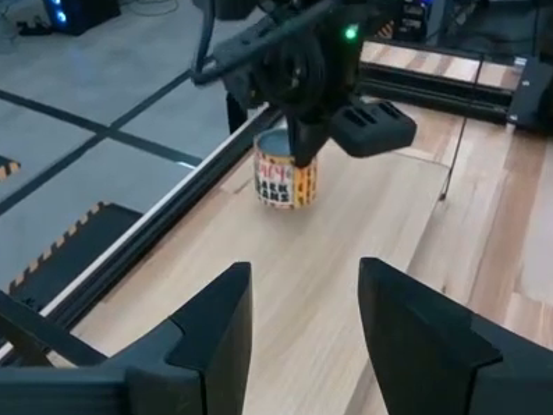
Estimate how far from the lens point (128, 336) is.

About 42.3 cm

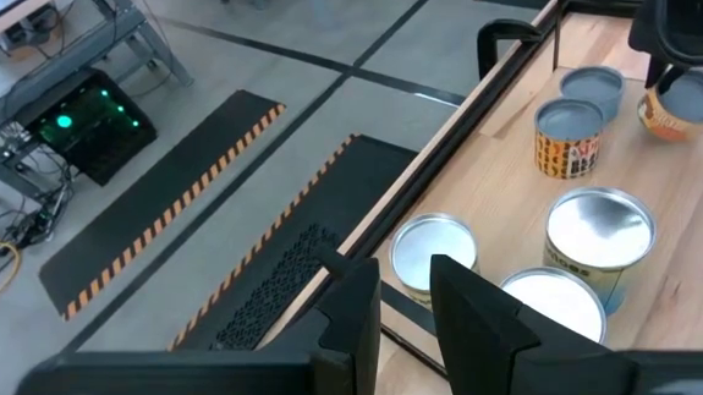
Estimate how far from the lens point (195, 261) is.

About 178.3 cm

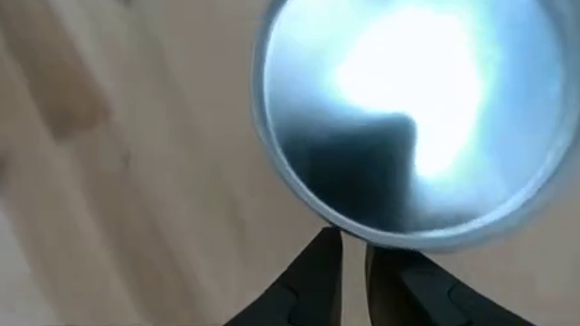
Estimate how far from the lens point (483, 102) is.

About 9.2 cm

